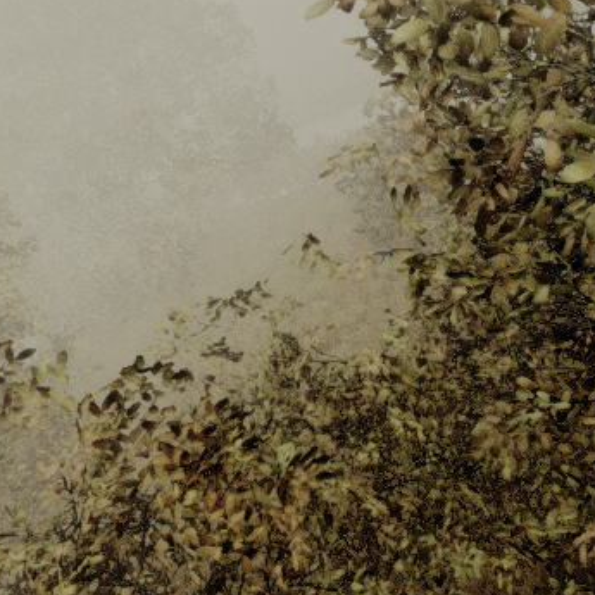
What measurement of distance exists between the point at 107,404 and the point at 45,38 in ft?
66.8

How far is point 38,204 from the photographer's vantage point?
20208 mm

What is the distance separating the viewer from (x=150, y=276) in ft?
68.7

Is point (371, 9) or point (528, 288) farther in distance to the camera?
point (528, 288)

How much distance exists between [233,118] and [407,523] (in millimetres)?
23602

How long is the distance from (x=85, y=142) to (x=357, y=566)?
70.4 ft

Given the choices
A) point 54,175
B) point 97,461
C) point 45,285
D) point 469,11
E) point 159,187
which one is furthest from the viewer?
point 159,187

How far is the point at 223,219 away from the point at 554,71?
25.5 meters

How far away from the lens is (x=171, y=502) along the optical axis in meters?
3.43

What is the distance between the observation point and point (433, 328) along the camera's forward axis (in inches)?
219

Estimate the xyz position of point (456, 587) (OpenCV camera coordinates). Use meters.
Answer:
(1.57, 2.78, 5.61)

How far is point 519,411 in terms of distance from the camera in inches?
139

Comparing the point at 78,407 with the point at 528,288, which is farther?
the point at 528,288

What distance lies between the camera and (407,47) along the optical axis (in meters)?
3.98

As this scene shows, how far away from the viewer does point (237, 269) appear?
1982 cm

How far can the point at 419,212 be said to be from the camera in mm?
13680

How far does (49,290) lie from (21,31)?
9652 millimetres

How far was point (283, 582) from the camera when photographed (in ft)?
10.7

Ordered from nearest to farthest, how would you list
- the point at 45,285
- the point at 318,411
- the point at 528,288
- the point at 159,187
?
1. the point at 528,288
2. the point at 318,411
3. the point at 45,285
4. the point at 159,187

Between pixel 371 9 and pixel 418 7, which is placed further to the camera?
pixel 418 7

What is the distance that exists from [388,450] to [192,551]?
8.24 ft

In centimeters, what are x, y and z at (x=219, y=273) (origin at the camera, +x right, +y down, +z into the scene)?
(-290, -106, 2155)

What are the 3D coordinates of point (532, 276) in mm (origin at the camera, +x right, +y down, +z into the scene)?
(1672, -161, 3796)
